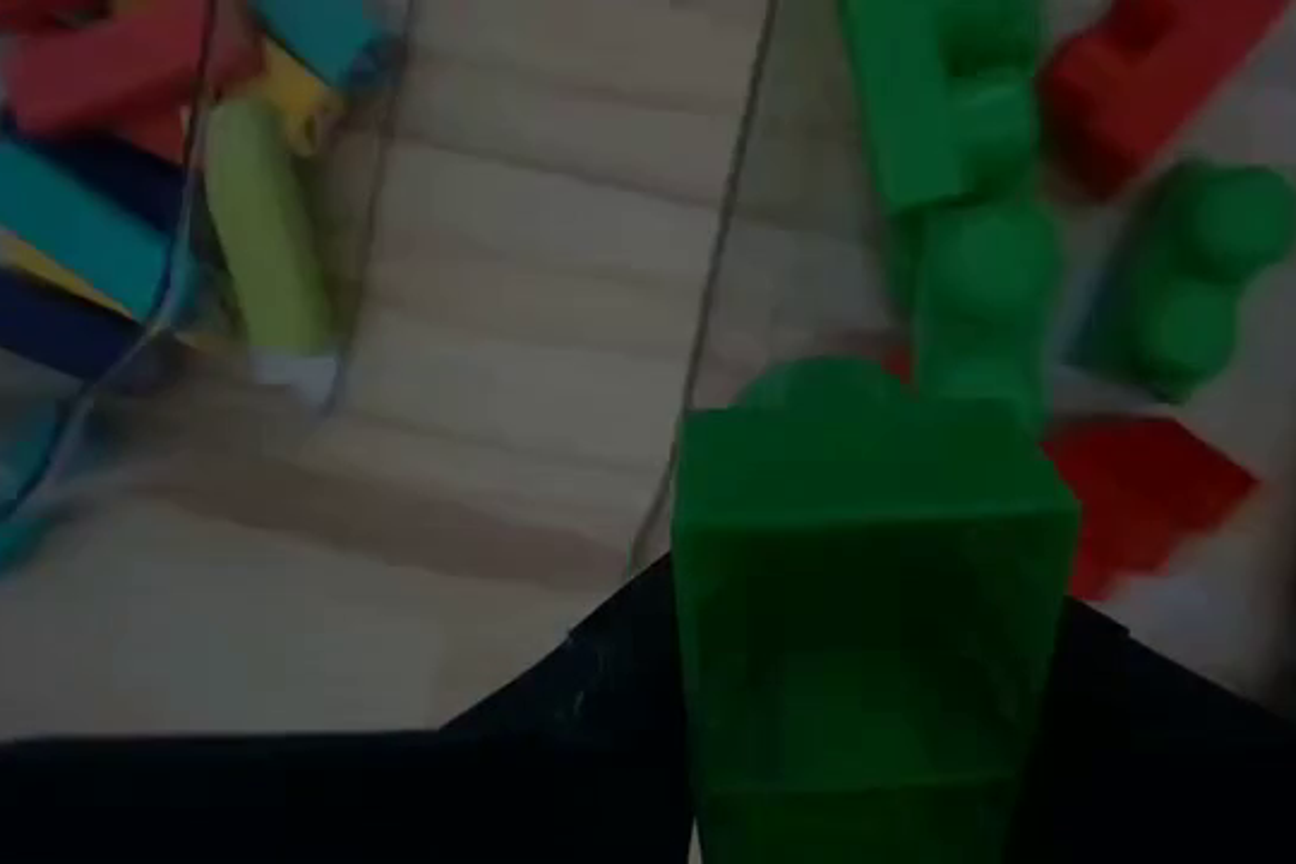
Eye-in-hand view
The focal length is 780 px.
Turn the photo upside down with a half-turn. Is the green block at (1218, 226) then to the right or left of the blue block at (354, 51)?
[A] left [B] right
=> A
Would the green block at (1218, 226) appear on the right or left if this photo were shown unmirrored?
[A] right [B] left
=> A
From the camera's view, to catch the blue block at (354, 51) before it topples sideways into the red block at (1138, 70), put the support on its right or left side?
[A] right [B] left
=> A
